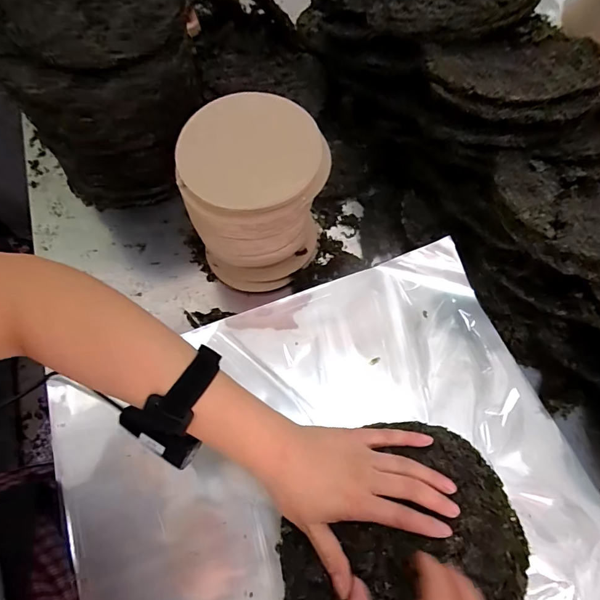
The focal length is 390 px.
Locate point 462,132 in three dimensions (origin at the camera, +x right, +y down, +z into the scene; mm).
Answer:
(180, -180, 453)

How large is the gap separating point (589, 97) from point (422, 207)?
19.3cm

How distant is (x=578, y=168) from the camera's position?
1.353 feet

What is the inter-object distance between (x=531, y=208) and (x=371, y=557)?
35.4cm

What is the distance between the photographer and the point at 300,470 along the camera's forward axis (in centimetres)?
30.0

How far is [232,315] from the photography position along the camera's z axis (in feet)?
1.597

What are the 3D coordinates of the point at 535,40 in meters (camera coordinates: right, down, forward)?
(0.263, -0.285, 0.470)

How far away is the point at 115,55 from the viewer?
0.432 metres

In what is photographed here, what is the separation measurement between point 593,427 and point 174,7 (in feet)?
2.110

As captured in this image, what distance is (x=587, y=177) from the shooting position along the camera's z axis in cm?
41.3

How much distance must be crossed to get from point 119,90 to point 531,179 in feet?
1.421

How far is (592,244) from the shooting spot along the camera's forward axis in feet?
1.271

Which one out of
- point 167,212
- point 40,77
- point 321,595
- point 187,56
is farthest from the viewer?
point 167,212

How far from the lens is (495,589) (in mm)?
281

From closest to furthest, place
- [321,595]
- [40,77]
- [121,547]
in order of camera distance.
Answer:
[321,595] → [121,547] → [40,77]

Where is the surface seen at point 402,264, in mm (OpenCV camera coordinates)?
(129, -40, 500)

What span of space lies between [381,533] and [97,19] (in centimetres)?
57.4

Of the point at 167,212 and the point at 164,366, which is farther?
the point at 167,212

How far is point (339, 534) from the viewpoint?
314 mm

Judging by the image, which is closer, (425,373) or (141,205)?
(425,373)

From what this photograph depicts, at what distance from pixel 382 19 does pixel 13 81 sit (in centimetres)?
41.8

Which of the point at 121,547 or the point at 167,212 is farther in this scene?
the point at 167,212

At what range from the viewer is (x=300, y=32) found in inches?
28.31
